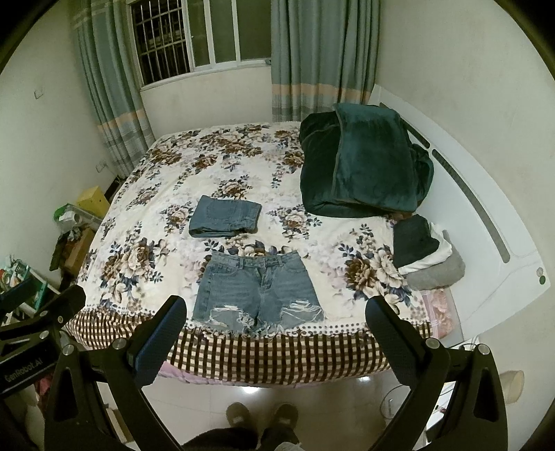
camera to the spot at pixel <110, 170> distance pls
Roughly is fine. 207 centimeters.
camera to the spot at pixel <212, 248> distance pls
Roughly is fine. 95 centimeters.
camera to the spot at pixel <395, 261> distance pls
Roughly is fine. 88 centimeters.
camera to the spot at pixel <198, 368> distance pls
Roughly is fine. 63 centimeters.
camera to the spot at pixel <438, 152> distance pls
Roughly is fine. 86 centimeters.
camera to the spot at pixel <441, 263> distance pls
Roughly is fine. 72 centimeters.
